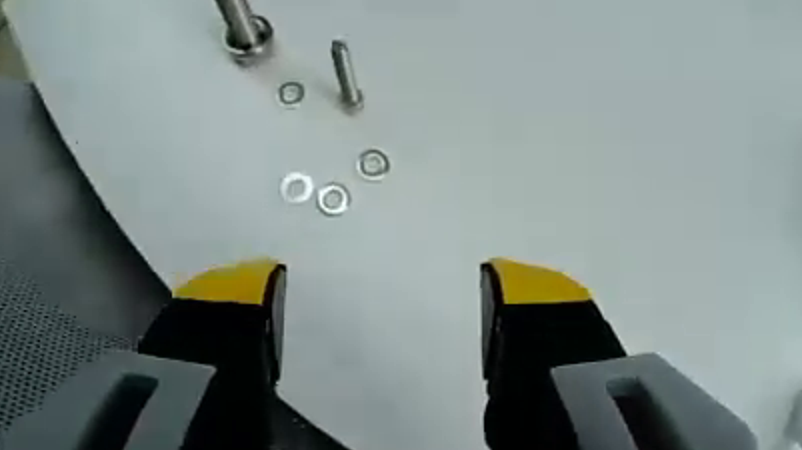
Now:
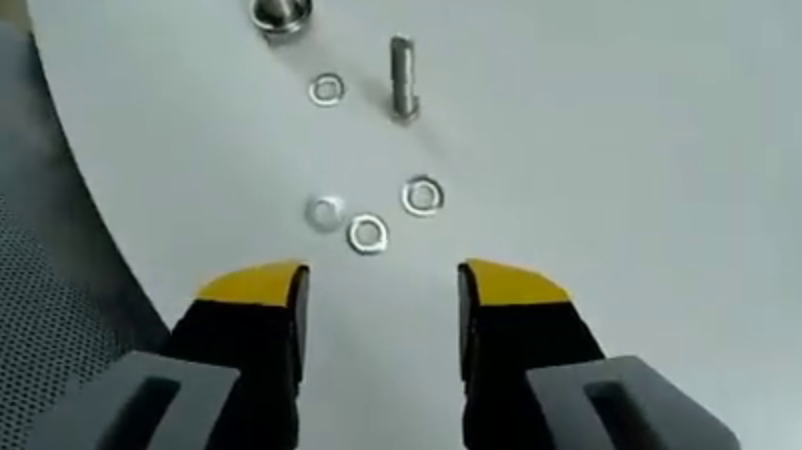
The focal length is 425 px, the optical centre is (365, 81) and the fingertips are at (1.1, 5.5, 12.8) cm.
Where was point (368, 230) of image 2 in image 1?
[333, 197]
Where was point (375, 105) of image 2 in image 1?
[329, 101]
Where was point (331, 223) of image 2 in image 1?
[302, 196]
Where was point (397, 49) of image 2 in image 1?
[336, 50]
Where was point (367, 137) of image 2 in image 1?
[324, 126]
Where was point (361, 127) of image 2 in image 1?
[319, 119]
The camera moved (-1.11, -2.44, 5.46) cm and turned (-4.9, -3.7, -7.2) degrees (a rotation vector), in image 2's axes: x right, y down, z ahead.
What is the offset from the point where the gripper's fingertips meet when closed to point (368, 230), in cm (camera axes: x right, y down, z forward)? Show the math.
In image 1: (333, 197)
Lens distortion: small
Without the rotation = (333, 197) rotated by (4.9, 3.7, 7.2) degrees = (349, 155)
Disparity in y = 155 - 230 = -75 px
Pixels from centre = 155 - 81 = 74 px
Depth = (focal length × move down - pixels from centre × move ahead) / disparity = (425 × (-2.44) - 74 × 5.46) / (-75) = (-1037 - 404.04) / (-75) = -1441.04 / (-75) = 19.2 cm
Right of the camera ≈ 0.2 cm
Down from the camera ≈ 7.1 cm
From the fingertips = (right, down, depth) - fingertips = (0.2, 7.1, 19.2) - (1.1, 5.5, 12.8) = (-0.9, 1.6, 6.4) cm
Between the fingers? no
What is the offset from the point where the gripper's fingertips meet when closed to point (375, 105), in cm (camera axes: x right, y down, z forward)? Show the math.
In image 1: (329, 101)
Lens distortion: small
Without the rotation = (329, 101) rotated by (4.9, 3.7, 7.2) degrees = (357, 62)
Disparity in y = 62 - 105 = -43 px
Pixels from centre = 62 - 81 = -19 px
Depth = (focal length × move down - pixels from centre × move ahead) / disparity = (425 × (-2.44) - (-19) × 5.46) / (-43) = (-1037 - (-103.74)) / (-43) = -933.26 / (-43) = 21.7 cm
Right of the camera = (x - centre x) × depth / focal length = (375 - 365) × 21.7 / 425 = 0.5 cm
Down from the camera = (y - centre y) × depth / focal length = (105 - 81) × 21.7 / 425 = 1.2 cm
From the fingertips = (right, down, depth) - fingertips = (0.5, 1.2, 21.7) - (1.1, 5.5, 12.8) = (-0.6, -4.3, 8.9) cm
Between the fingers? no
